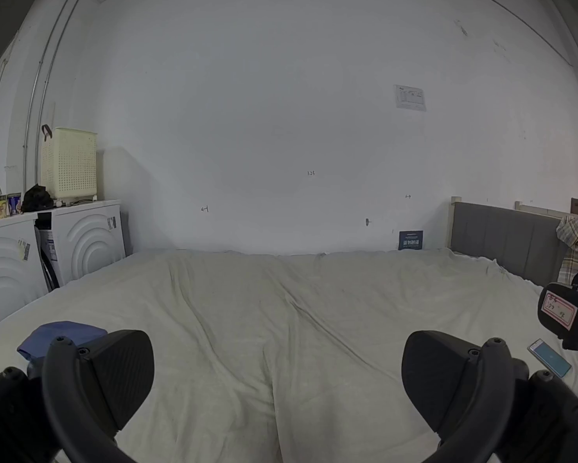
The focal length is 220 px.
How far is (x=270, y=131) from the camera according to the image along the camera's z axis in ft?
3.919

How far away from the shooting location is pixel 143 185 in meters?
1.267

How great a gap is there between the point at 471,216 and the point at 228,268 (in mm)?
1326

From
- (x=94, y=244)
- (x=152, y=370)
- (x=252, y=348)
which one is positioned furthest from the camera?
(x=94, y=244)

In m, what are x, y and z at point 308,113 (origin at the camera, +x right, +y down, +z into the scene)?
(0.120, -0.680, 1.168)

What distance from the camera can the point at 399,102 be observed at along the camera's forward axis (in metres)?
1.133

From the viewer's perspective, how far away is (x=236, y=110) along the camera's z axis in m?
1.171

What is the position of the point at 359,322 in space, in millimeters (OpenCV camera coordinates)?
(202, 258, 581)

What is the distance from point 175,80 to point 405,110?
59.36 inches

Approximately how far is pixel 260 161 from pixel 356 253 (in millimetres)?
759

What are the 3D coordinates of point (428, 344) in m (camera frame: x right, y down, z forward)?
(0.056, 0.045, 0.071)

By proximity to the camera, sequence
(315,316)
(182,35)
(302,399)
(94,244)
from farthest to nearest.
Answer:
(182,35) → (94,244) → (315,316) → (302,399)

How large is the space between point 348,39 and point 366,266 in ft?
4.555

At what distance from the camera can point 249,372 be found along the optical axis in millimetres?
403

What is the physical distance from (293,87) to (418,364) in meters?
1.396

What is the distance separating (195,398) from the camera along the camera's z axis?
0.318 m

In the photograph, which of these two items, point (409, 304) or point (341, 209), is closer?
point (409, 304)

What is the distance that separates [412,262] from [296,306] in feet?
2.279

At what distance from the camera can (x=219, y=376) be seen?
1.252 feet

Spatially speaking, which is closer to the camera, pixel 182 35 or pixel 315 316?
pixel 315 316

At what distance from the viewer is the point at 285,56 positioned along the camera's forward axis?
43.01 inches

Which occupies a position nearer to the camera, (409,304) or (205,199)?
(409,304)

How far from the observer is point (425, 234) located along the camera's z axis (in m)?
1.281
